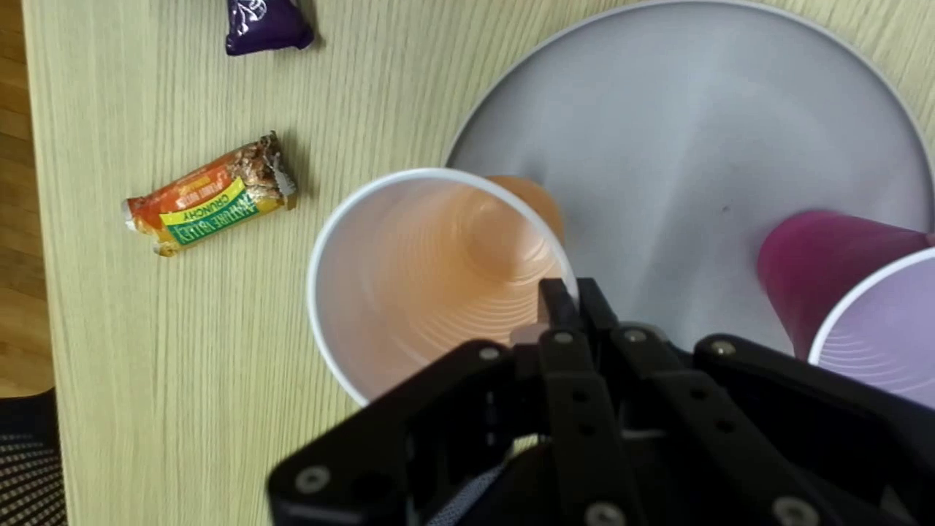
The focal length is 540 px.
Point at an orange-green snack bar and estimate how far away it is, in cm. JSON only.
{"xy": [212, 196], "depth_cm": 33.4}
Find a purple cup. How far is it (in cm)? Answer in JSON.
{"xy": [819, 270], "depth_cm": 20.2}
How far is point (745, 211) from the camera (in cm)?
29.1
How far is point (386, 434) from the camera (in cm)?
9.5
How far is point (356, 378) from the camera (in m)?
0.18
